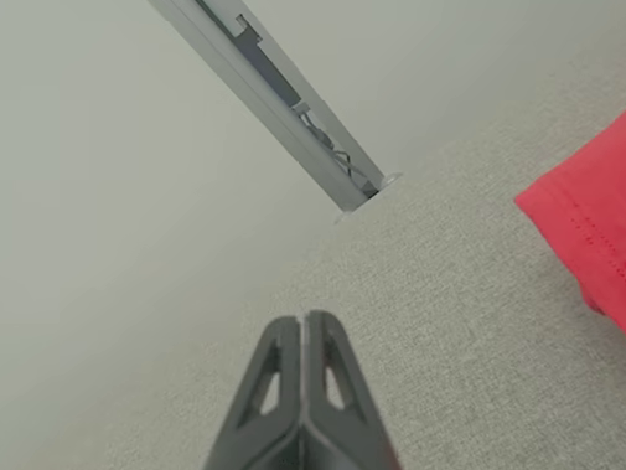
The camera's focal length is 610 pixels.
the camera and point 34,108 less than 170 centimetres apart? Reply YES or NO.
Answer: YES.
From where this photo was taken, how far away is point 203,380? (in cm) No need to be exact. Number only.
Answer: 44
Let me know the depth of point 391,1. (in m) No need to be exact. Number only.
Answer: 0.69
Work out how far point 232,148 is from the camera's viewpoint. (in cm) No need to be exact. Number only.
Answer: 75
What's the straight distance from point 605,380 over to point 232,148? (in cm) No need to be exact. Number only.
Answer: 59
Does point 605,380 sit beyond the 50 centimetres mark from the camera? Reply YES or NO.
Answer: NO.
